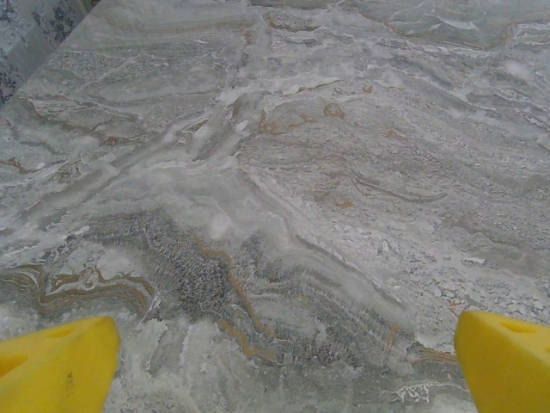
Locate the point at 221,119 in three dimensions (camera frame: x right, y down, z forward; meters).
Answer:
(-0.038, -0.058, 0.223)

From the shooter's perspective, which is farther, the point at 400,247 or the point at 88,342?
the point at 400,247

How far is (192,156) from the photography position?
205mm

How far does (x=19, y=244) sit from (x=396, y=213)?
0.648 ft

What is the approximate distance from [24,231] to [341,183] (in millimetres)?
174

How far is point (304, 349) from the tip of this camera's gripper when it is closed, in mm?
52

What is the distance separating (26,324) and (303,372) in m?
0.125

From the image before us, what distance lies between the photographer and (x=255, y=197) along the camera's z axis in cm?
18.5

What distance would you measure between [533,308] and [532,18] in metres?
0.263

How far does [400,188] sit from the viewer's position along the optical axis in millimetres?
184

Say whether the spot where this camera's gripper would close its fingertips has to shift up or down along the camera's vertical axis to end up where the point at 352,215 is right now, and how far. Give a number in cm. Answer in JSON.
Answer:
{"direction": "up", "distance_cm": 3.1}

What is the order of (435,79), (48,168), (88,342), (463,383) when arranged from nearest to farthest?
1. (88,342)
2. (463,383)
3. (48,168)
4. (435,79)

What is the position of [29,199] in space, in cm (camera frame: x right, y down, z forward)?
(-14.3, -0.5, 19.1)

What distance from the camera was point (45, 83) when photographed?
256mm

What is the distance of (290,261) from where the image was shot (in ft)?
0.531

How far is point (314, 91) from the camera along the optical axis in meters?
0.235

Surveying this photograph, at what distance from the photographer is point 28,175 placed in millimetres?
202

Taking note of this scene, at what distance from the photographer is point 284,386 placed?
0.131 m

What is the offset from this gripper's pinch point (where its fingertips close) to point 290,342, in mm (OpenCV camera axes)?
(4, 21, 48)

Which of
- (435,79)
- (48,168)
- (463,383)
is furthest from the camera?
(435,79)

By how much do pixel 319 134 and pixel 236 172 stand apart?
5.7 centimetres

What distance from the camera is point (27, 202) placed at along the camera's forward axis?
19.0 centimetres

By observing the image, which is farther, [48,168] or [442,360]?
[48,168]

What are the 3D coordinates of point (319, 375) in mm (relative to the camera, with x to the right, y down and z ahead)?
(16, 67, 133)

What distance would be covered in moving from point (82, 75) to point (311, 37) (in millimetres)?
184

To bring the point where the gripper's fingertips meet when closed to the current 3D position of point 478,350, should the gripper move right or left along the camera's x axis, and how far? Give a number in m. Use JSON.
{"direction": "right", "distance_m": 0.048}

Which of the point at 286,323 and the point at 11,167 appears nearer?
the point at 286,323
